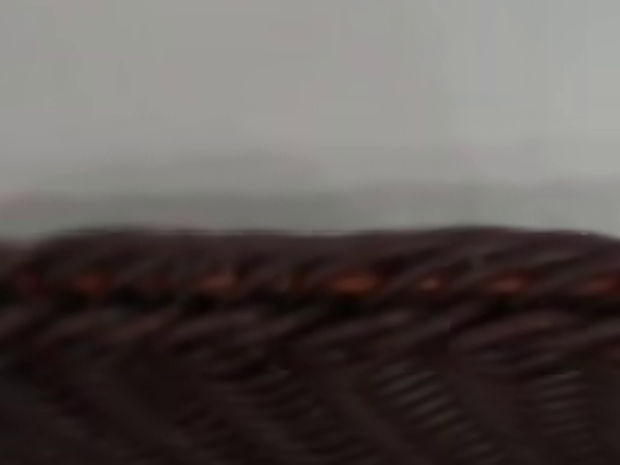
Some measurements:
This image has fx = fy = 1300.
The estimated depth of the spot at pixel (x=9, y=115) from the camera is 37.1 cm.
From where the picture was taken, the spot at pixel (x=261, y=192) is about 34.5 cm away.
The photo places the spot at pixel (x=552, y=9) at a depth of 33.5 cm.
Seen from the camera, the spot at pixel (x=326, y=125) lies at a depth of 34.5 cm.
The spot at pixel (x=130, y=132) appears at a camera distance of 36.0 cm.
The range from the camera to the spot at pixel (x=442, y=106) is 33.7 cm.
